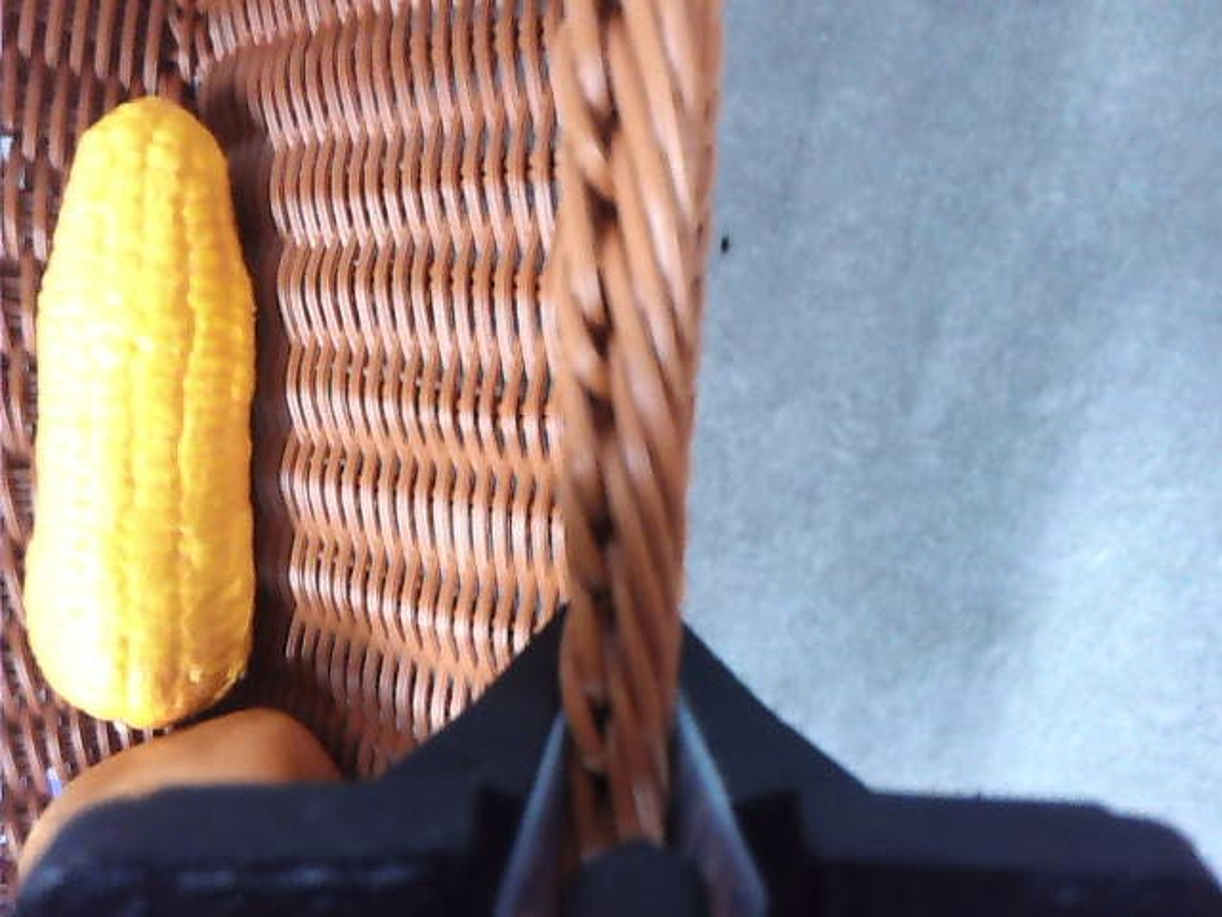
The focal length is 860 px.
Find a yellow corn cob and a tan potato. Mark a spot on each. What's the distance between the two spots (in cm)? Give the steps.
Yellow corn cob: pixel (138, 413), depth ~ 19.0 cm
Tan potato: pixel (182, 753), depth ~ 19.8 cm
Gap in the image plane ~ 7.8 cm
Depth gap = 19.8 - 19.0 = 0.8 cm
Distance = sqrt(gap in the image plane**2 + depth gap**2) = sqrt(7.8**2 + 0.8**2) = 7.8 cm
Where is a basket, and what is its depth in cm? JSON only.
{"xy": [413, 381], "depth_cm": 18.6}
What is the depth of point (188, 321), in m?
0.195
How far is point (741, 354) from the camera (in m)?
0.240
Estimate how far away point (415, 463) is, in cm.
18.8
